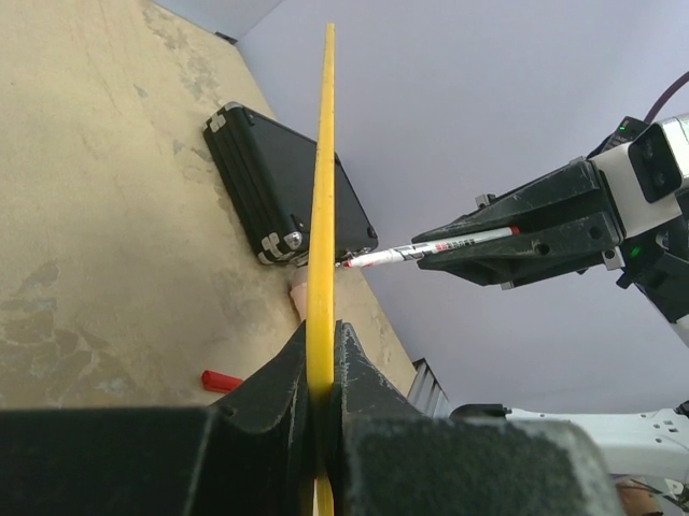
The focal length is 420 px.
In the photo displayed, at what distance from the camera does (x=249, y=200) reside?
50.8 centimetres

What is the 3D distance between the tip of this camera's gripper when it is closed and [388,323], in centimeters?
63.9

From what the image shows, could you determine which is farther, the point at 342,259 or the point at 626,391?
the point at 626,391

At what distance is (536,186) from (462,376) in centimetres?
58.3

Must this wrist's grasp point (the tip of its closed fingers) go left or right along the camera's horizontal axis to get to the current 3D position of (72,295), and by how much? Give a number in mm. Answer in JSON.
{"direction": "left", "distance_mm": 188}

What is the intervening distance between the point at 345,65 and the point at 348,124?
0.11 m

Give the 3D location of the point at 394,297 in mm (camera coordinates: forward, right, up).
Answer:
(808, 83, -69)

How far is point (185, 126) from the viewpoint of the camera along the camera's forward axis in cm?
51.6

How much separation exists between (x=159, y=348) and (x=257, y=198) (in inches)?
8.97

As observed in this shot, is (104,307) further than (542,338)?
No

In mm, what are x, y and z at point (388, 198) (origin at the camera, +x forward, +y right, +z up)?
(785, 68, 118)

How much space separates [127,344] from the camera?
1.016ft

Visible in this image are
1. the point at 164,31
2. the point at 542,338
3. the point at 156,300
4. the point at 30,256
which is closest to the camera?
the point at 30,256

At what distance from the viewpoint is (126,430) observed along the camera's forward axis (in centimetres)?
3.7

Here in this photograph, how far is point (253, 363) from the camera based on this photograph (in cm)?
9.9

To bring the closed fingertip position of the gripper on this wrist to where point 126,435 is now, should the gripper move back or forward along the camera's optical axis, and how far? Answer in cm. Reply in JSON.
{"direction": "back", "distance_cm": 11.2}

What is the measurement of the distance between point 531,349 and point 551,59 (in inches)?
19.28

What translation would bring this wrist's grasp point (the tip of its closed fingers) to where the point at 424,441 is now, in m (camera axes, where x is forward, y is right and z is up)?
(-0.109, 0.015, 0.007)

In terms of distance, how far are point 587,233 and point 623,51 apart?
550mm

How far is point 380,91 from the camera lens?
76.2 cm

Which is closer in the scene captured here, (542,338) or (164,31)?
(164,31)

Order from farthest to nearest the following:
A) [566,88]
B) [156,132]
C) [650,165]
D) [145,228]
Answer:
[566,88], [156,132], [145,228], [650,165]

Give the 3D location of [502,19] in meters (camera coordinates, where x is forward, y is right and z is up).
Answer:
(0.683, 0.248, 0.398)

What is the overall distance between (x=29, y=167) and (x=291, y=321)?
0.968 feet

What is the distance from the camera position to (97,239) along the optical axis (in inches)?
13.01

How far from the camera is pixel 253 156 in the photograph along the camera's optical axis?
508mm

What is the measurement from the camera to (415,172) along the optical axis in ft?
2.50
